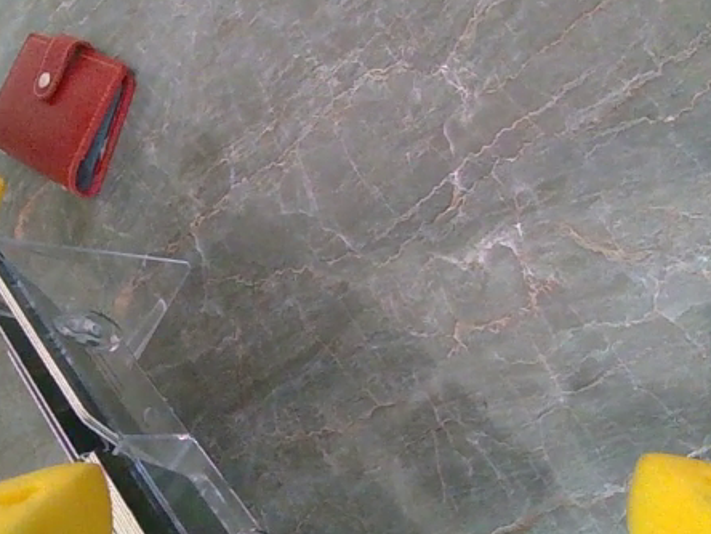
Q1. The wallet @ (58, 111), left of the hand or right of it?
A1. Horizontally, the wallet @ (58, 111) is offset from the gripper to the left.

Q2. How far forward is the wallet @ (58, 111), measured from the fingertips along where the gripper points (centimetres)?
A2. The remaining forward travel before the fingers are even with the wallet @ (58, 111) is 29 centimetres.

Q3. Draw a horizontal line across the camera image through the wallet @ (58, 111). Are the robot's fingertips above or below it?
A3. In the camera image, the robot's fingertips are below the wallet @ (58, 111).

